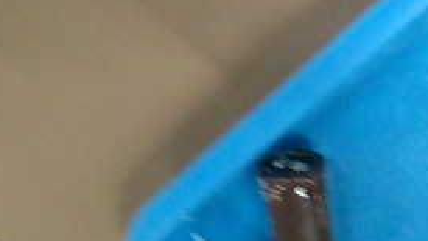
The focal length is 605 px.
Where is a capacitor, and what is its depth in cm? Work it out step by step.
Position in the image: (296, 227)
Opposite edges: (273, 230), (330, 224)
Size in pixels = √((330 - 273)² + (230 - 224)²) = 57 px
Real size ≈ 2.4 cm
Distance = focal length · real size / size in pixels = 605 · 2.4 / 57 = 25.5 cm
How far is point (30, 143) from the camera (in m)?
0.294
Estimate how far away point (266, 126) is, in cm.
23.8
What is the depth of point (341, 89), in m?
0.235
